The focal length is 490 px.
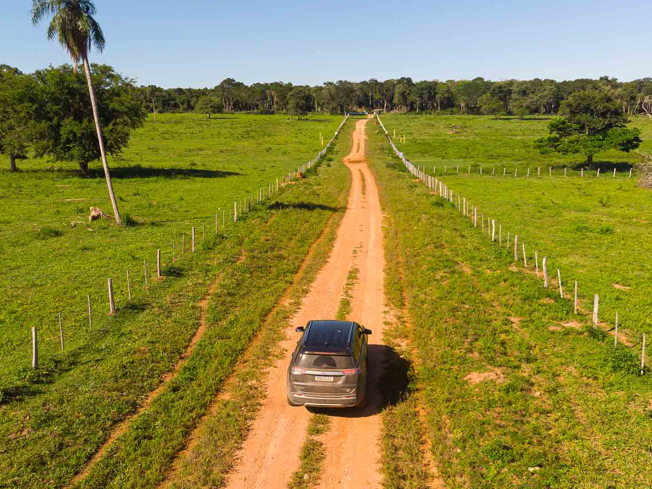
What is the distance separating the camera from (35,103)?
5206 centimetres

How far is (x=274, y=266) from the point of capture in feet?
87.6

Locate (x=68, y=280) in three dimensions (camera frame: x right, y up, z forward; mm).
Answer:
(-12372, -1712, 24027)

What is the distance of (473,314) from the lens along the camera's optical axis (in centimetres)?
2011

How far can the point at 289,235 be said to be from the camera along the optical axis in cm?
3302

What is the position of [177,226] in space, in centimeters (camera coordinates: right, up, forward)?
(-1048, 126, 3498)

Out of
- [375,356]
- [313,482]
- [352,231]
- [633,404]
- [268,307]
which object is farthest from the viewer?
[352,231]

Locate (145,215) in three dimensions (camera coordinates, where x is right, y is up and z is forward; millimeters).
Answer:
(-14168, 2312, 38953)

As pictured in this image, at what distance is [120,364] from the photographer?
15917mm

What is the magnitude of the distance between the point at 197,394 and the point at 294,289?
9.44 m

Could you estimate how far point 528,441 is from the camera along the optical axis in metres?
12.2

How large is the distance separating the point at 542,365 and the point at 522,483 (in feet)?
19.4

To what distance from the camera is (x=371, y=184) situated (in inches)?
2181

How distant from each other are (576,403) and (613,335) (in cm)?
508

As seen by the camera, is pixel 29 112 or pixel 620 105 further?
pixel 620 105

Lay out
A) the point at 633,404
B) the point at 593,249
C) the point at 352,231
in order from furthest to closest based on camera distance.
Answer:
the point at 352,231
the point at 593,249
the point at 633,404

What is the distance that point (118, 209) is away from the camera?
3926 cm

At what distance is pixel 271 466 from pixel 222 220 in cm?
2669

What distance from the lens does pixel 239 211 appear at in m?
39.4

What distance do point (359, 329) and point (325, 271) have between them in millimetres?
10650

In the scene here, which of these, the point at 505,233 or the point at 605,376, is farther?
the point at 505,233

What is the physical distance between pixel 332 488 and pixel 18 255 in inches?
989

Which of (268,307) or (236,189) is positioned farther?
(236,189)
